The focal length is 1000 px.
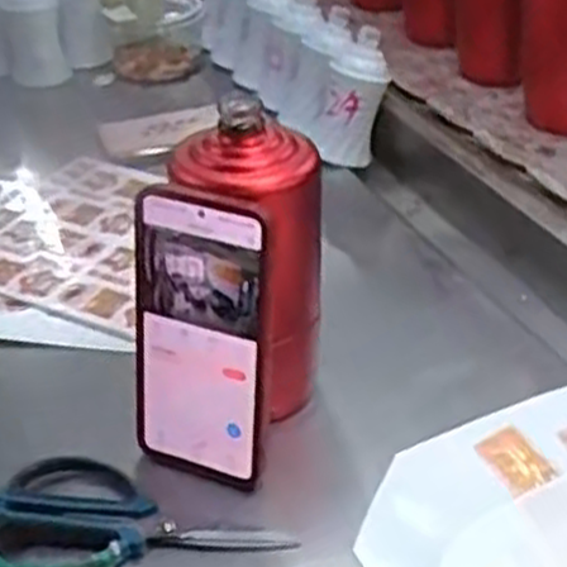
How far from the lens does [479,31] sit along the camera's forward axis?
107.4 cm

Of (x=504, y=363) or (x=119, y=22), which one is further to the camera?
(x=119, y=22)

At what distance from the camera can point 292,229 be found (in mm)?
547

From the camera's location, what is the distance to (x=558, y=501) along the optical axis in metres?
0.521

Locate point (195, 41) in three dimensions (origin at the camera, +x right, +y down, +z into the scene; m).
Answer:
(-0.102, -0.283, 1.171)

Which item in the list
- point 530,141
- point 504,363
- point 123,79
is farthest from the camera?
point 123,79

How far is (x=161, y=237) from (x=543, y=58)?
509 millimetres

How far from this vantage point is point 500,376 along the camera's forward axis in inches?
26.60

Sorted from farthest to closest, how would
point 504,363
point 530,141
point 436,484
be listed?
point 530,141 → point 504,363 → point 436,484

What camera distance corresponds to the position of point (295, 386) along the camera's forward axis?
2.025 ft

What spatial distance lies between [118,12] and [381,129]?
0.383m

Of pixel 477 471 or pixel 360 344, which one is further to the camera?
pixel 360 344

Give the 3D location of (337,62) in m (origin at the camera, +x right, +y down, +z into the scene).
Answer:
(0.050, -0.204, 0.920)

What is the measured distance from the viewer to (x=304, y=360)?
616mm

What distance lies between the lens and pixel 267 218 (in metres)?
0.517

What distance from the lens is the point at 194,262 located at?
0.535m

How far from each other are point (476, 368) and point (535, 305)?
73 millimetres

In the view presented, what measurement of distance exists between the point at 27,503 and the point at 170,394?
0.316 ft

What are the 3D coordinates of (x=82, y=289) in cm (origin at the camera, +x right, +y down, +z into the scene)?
(-14.6, 0.4, 74.0)

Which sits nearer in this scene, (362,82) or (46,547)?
(46,547)

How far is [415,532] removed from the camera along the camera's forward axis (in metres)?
0.502

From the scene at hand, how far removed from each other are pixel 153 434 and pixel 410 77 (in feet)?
1.664

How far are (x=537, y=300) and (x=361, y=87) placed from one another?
29.8cm
